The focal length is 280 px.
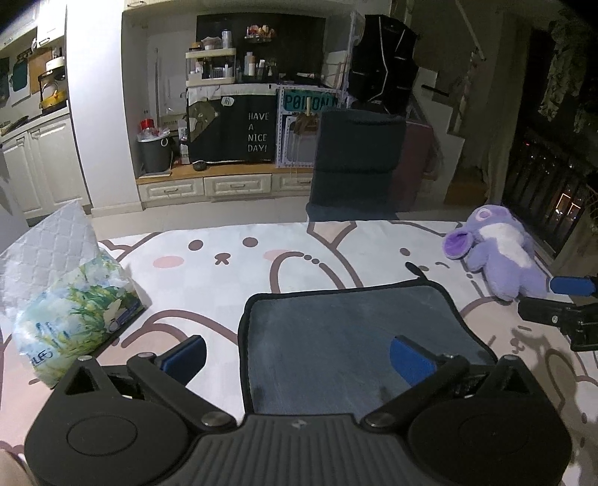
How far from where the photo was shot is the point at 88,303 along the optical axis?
9.40 inches

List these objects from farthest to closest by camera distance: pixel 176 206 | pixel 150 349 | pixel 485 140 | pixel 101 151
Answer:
pixel 485 140 → pixel 176 206 → pixel 101 151 → pixel 150 349

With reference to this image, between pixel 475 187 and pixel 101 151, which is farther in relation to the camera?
pixel 475 187

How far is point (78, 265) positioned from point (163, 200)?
1.852 meters

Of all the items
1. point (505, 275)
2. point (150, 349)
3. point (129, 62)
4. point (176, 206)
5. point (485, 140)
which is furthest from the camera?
point (485, 140)

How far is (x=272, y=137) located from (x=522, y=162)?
2.510 meters

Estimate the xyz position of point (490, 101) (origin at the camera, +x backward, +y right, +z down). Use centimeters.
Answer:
(-192.5, 195.4, -174.9)

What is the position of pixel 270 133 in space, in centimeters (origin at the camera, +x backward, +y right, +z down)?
(-175.8, -18.8, -96.7)

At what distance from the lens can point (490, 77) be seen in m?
1.736

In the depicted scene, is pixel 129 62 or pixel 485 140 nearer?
pixel 129 62

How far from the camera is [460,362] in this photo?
85 mm

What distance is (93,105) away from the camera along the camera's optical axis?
120.7cm

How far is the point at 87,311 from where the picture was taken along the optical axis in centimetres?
23.5

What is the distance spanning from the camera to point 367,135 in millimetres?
986

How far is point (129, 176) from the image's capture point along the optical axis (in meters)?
1.644

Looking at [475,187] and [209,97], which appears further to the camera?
[475,187]

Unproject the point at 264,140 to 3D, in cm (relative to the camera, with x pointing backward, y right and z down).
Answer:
(-179.1, -23.2, -92.4)

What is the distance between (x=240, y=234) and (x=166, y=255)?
0.127m

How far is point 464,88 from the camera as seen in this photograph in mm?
1574

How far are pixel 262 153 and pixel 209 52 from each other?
844 millimetres

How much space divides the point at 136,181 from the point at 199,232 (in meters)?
1.692

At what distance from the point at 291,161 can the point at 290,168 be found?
5.1 centimetres

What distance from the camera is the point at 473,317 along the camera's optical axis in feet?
1.189
